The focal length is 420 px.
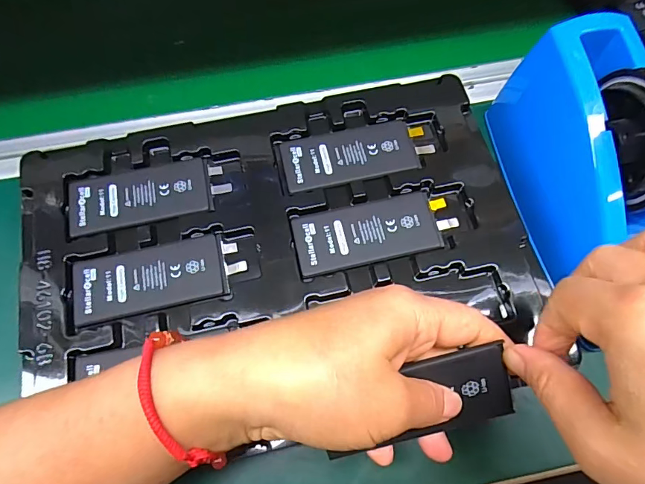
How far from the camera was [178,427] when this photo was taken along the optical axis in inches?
6.36

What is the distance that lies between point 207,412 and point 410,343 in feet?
0.284

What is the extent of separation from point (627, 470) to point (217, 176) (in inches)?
10.73

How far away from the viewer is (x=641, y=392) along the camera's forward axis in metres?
0.137

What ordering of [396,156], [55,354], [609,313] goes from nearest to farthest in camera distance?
[609,313] → [55,354] → [396,156]

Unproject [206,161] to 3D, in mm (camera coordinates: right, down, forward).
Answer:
(-85, -59, 305)

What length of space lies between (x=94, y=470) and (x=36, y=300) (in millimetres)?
145

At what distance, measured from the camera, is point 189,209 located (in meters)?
0.290

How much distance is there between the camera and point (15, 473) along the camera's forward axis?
16.9 cm

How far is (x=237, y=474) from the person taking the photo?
28.1cm

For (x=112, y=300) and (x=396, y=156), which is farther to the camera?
(x=396, y=156)

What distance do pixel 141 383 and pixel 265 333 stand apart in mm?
52

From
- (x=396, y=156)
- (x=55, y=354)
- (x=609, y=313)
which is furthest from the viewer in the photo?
(x=396, y=156)

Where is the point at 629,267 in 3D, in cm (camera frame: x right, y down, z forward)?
(12.5, 1.0, 17.0)

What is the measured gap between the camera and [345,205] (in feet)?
0.966

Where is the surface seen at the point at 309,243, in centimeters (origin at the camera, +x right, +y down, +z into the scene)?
(-0.9, 0.1, 28.0)

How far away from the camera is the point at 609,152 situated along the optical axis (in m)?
0.265

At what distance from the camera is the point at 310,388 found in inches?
5.96

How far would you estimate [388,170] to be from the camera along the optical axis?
299mm

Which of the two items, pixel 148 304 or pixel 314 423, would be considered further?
pixel 148 304

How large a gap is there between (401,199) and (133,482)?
0.223 metres

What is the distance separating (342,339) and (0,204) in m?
0.346

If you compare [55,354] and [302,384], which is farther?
[55,354]
